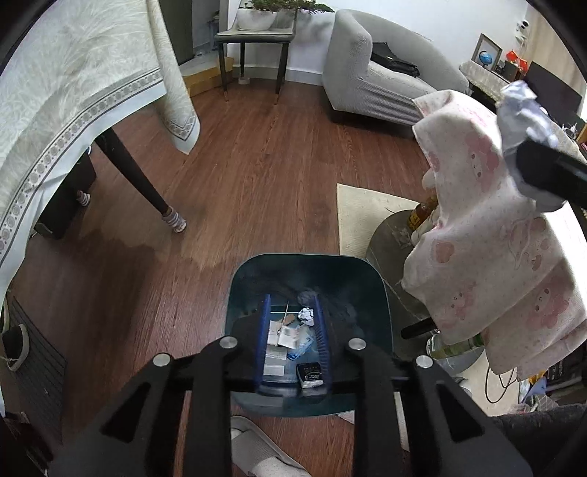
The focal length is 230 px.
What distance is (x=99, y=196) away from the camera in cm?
66.7

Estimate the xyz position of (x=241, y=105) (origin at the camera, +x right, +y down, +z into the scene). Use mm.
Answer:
(-278, -767, 1067)

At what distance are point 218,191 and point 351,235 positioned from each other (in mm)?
466

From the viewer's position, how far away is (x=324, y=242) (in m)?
0.673

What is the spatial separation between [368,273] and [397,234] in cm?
28.0

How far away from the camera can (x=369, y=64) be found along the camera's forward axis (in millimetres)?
765

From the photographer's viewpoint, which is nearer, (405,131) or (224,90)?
(224,90)

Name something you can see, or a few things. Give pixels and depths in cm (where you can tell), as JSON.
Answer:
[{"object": "white slipper", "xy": [256, 451]}, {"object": "small dark box", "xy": [309, 374], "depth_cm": 42.9}, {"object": "dark blue trash bin", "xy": [238, 294]}, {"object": "pink-patterned cloth", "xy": [495, 239]}, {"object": "grey sofa", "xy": [377, 77], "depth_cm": 75.4}, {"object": "beige rug", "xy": [363, 217], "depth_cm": 74.2}]

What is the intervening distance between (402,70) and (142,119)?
1.496 m

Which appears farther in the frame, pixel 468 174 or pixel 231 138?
pixel 231 138

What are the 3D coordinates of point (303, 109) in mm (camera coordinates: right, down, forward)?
(67, -740, 1096)

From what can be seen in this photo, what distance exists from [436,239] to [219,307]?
504 mm

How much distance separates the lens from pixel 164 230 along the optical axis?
0.630 meters

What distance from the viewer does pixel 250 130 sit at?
3.074ft

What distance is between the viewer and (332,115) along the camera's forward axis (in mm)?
1097

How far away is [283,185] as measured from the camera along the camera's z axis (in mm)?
773

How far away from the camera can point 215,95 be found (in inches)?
44.64

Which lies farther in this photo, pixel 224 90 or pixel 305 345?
pixel 224 90
